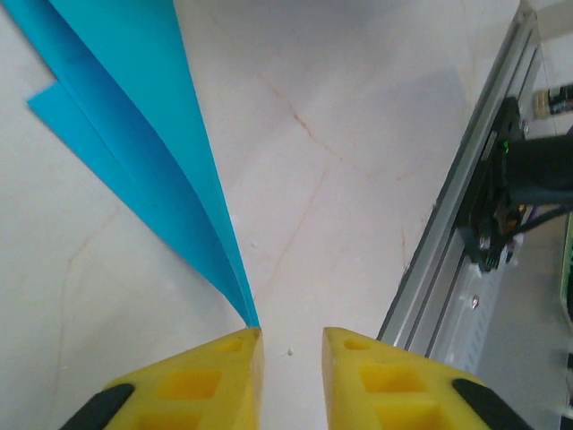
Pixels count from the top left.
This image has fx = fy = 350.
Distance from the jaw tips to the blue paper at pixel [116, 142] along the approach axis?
3.2 centimeters.
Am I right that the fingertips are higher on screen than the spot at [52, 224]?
No.
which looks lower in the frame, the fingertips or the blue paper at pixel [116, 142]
In the frame, the fingertips appear lower than the blue paper at pixel [116, 142].
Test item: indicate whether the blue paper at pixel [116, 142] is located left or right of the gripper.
The blue paper at pixel [116, 142]? left.
